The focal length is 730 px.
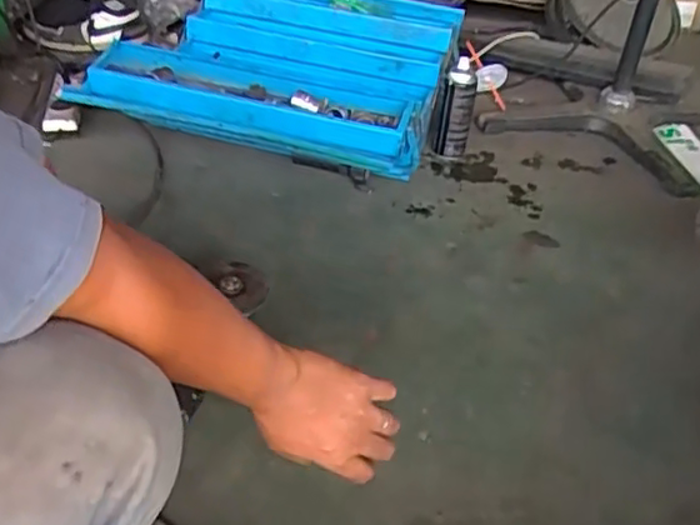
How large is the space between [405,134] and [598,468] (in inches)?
22.76

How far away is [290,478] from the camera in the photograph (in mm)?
807

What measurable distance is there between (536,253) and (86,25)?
45.13 inches

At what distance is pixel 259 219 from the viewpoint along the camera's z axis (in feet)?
4.027

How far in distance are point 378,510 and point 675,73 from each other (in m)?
1.186

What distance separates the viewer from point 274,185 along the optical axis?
135.3 cm

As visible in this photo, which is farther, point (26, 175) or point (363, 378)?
point (363, 378)

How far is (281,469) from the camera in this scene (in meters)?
0.819

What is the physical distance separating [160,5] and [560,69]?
932 mm

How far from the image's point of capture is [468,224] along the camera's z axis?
1.240m

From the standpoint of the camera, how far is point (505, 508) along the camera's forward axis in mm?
783

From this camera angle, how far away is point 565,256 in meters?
1.144

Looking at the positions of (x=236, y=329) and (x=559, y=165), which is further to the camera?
(x=559, y=165)

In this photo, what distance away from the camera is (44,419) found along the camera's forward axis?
32.1cm

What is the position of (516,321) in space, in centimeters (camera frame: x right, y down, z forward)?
(23.6, 8.4, 103.8)

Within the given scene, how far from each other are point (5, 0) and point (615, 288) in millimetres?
1306

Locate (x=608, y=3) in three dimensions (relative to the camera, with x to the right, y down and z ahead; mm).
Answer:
(532, -534, 1510)

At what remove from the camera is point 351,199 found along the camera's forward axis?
131.4 centimetres

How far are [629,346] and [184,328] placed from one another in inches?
29.81

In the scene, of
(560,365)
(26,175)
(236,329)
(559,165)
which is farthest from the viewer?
(559,165)

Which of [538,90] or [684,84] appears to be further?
[538,90]

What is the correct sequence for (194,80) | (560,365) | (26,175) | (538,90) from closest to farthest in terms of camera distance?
(26,175) → (560,365) → (194,80) → (538,90)

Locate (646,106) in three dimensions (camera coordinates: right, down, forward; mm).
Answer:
(622, -326, 1536)
